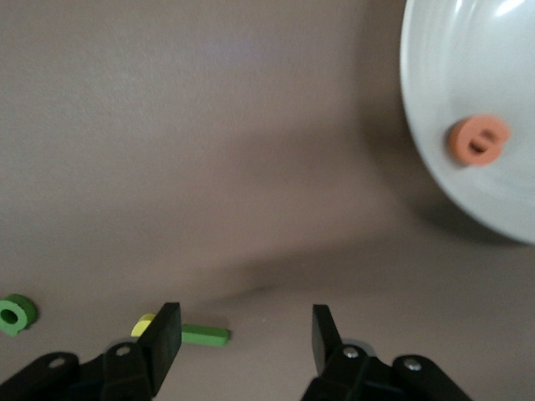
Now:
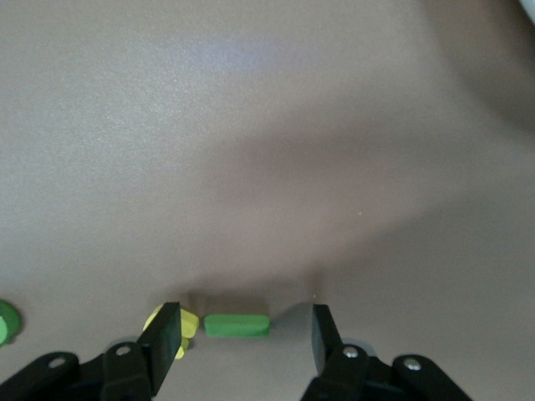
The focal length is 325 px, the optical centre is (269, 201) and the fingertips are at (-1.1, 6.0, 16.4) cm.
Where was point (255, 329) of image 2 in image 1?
[216, 339]
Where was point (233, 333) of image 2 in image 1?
[200, 341]
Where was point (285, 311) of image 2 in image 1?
[241, 325]
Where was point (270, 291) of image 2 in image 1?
[232, 306]
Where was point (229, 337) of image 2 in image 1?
[196, 342]
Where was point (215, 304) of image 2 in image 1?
[188, 315]
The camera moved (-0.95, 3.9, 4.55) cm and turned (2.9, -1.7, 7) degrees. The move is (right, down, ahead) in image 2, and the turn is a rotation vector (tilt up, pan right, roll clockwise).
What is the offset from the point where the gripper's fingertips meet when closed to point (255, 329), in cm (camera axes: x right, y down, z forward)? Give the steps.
Match in image 1: (216, 339)
Lens distortion: small
With the camera's turn undone = (216, 339) rotated by (-2.9, 1.7, -7) degrees = (243, 363)
Disparity in y = 363 - 329 = 34 px
Pixels from centre = 363 - 201 = 162 px
Depth = (focal length × move down - pixels from centre × move ahead) / disparity = (325 × 3.9 - 162 × 4.55) / 34 = (1267.5 - 737.1) / 34 = 530.4 / 34 = 15.6 cm
Right of the camera = (x - centre x) × depth / focal length = (255 - 269) × 15.6 / 325 = -0.7 cm
Down from the camera = (y - centre y) × depth / focal length = (329 - 201) × 15.6 / 325 = 6.1 cm
From the fingertips = (right, down, depth) - fingertips = (-0.7, 6.1, 15.6) - (-1.1, 6.0, 16.4) = (0.4, 0.1, -0.8) cm
If I closed now, would that point be between the fingertips? yes
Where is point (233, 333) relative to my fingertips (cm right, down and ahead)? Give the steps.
Match in image 1: (200, 341)
Lens distortion: small
With the camera's turn undone = (200, 341) rotated by (-2.9, 1.7, -7) degrees = (227, 367)
Disparity in y = 367 - 333 = 34 px
Pixels from centre = 367 - 201 = 166 px
Depth = (focal length × move down - pixels from centre × move ahead) / disparity = (325 × 3.9 - 166 × 4.55) / 34 = (1267.5 - 755.3) / 34 = 512.2 / 34 = 15.1 cm
Right of the camera = (x - centre x) × depth / focal length = (233 - 269) × 15.1 / 325 = -1.7 cm
Down from the camera = (y - centre y) × depth / focal length = (333 - 201) × 15.1 / 325 = 6.1 cm
From the fingertips = (right, down, depth) - fingertips = (-1.7, 6.1, 15.1) - (-1.1, 6.0, 16.4) = (-0.6, 0.1, -1.3) cm
If I closed now, would that point be between the fingertips? yes
